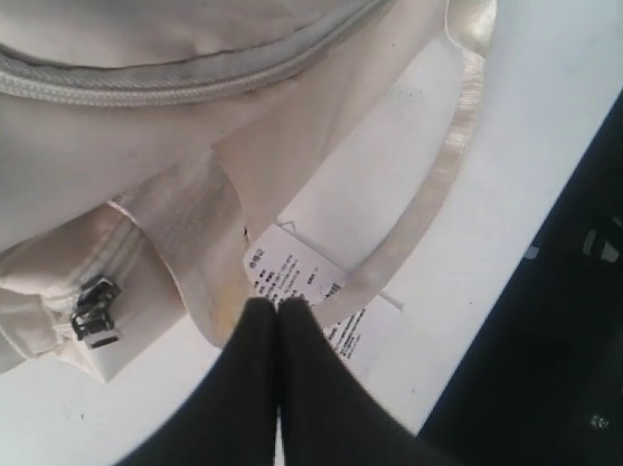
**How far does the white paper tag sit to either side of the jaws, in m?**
0.007 meters right.

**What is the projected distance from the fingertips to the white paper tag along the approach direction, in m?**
0.179 meters.

